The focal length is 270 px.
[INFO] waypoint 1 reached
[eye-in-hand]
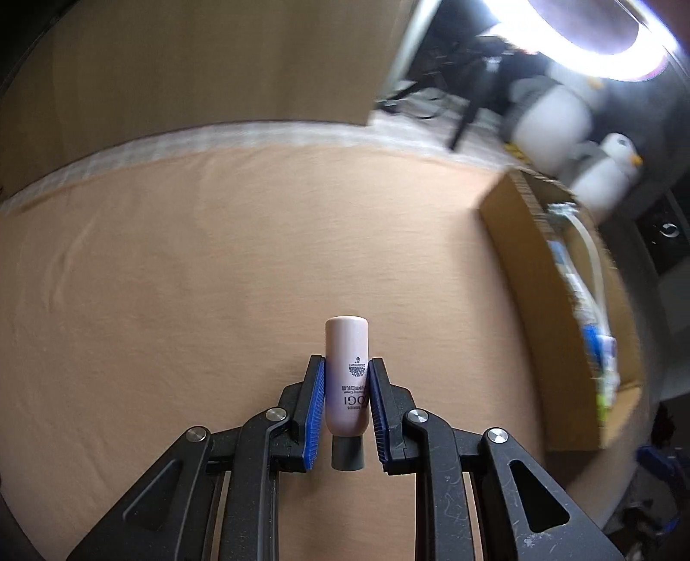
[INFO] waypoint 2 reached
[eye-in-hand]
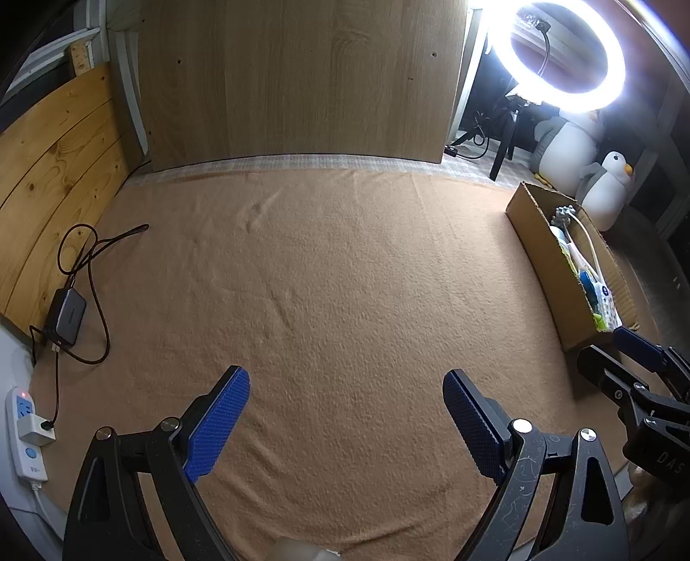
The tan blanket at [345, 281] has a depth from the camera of 10.9 inches.
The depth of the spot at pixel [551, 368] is 9.3 inches.
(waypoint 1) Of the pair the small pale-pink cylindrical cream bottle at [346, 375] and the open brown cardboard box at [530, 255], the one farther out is the open brown cardboard box.
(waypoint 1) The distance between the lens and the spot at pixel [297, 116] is 9.3 inches.
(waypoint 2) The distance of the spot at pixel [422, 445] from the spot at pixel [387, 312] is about 5.1 inches.
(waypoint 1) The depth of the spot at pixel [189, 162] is 7.3 inches.
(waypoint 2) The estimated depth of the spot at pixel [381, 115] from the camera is 14.5 inches.
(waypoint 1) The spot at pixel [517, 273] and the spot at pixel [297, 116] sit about 10.7 inches from each other.
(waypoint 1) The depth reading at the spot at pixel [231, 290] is 6.0 inches.
